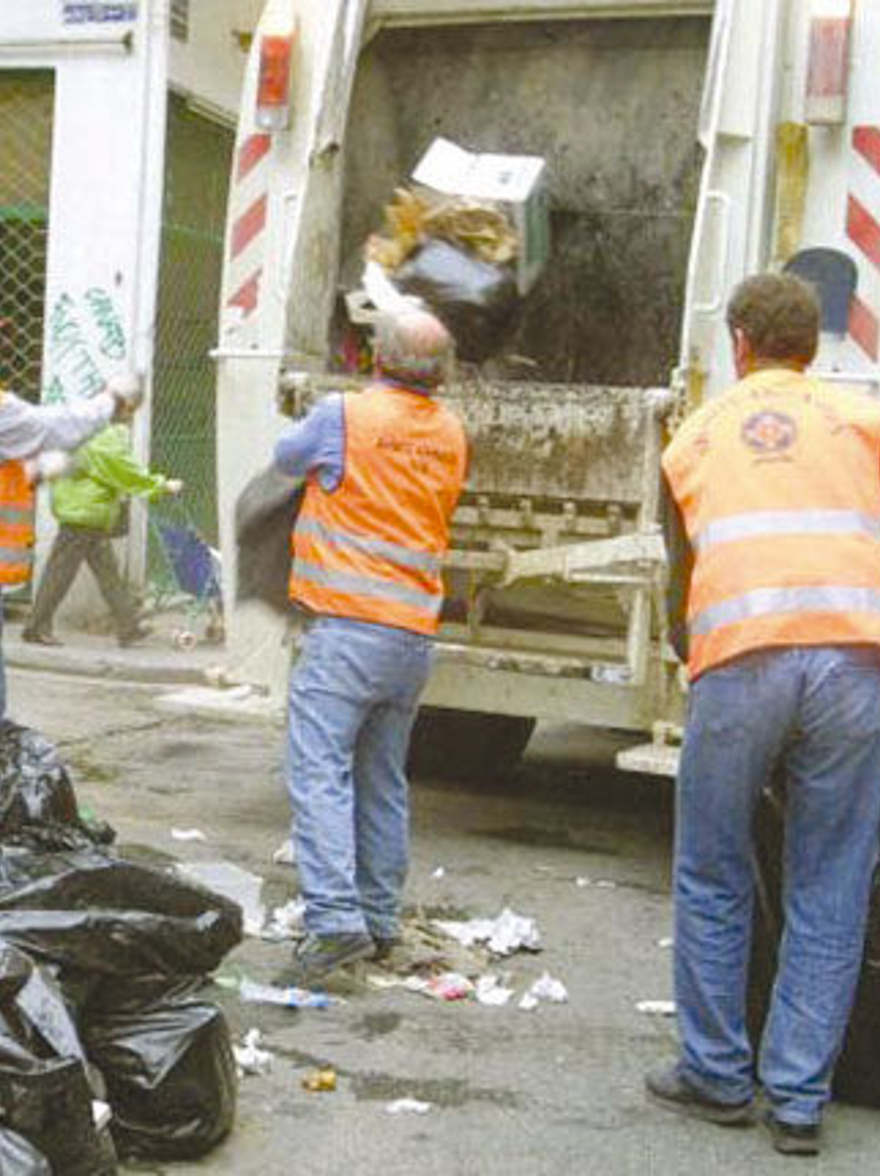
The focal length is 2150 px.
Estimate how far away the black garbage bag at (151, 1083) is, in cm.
386.5
